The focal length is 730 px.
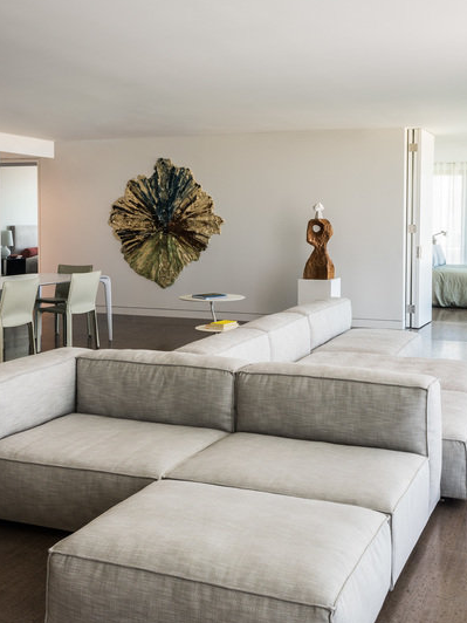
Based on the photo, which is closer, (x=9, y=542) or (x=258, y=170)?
(x=9, y=542)

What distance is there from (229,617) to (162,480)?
28.6 inches

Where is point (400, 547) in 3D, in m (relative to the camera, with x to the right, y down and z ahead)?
(0.51, 0.71, 2.21)

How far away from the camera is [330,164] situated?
843 centimetres

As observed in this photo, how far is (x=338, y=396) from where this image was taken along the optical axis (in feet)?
8.79

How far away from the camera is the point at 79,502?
2.59 meters

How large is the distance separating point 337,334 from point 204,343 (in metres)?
1.92

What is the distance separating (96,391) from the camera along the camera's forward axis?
3138 millimetres

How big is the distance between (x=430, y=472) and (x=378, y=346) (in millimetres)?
1931

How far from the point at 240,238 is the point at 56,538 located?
6569mm

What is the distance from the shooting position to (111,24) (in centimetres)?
399

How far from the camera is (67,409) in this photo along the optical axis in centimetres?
318

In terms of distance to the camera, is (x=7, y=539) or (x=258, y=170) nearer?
(x=7, y=539)

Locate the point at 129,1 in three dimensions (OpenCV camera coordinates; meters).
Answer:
(-0.52, -1.54, 3.58)

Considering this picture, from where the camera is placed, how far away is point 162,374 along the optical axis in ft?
9.82

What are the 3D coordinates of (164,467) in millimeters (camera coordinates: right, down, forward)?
(-230, 524, 2498)

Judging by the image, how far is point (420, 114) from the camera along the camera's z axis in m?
7.15

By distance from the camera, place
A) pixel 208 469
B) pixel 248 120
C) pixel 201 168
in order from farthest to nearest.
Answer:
pixel 201 168 → pixel 248 120 → pixel 208 469

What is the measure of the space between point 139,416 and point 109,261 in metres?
6.91

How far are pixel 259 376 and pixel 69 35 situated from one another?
2557 mm

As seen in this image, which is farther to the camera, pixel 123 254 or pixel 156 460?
pixel 123 254

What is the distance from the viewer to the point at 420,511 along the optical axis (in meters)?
2.47

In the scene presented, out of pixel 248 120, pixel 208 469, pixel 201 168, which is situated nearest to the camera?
pixel 208 469
